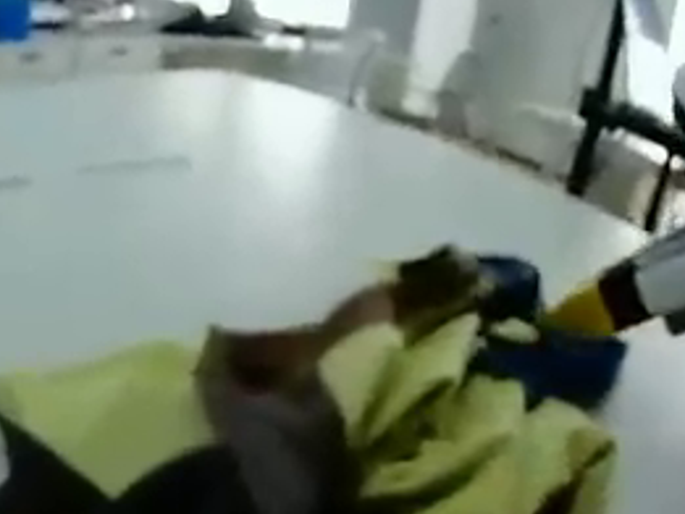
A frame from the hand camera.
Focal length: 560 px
1. Range to the spot at x=520, y=263? [mm] Number only.
282
2. How far does the camera sit from the spot at x=93, y=402? [mm] Number only.
170
3. Compare the depth of the spot at x=539, y=53 and the spot at x=421, y=166. Which is farther?
spot at x=539, y=53
4. Which lies at a shorter distance from the camera: the spot at x=38, y=342 or the spot at x=513, y=82?
spot at x=38, y=342
